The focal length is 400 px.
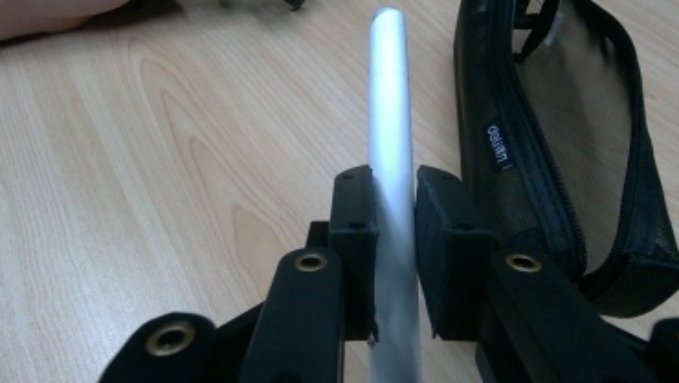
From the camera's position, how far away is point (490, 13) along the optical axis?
20.6 cm

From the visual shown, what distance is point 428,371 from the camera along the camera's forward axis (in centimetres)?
17.5

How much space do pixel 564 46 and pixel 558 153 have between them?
0.072 meters

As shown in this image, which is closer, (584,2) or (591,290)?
(591,290)

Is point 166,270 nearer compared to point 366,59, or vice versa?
point 166,270

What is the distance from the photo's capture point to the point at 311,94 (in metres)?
0.270

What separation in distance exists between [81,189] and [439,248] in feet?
0.721

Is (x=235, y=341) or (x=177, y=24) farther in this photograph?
(x=177, y=24)

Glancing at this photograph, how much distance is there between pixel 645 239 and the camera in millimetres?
137

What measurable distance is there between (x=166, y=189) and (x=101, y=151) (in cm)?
5.2

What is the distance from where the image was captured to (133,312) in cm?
18.9

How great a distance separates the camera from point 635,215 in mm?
141

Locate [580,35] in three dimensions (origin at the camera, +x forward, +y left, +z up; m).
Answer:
(0.225, -0.141, 0.091)

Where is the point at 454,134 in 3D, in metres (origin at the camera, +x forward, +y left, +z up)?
(0.252, -0.074, 0.036)

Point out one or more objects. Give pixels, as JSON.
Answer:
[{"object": "black pouch", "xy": [560, 147]}]

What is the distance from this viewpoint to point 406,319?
92mm

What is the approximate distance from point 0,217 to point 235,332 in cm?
21.8

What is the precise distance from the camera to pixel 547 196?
14.5cm
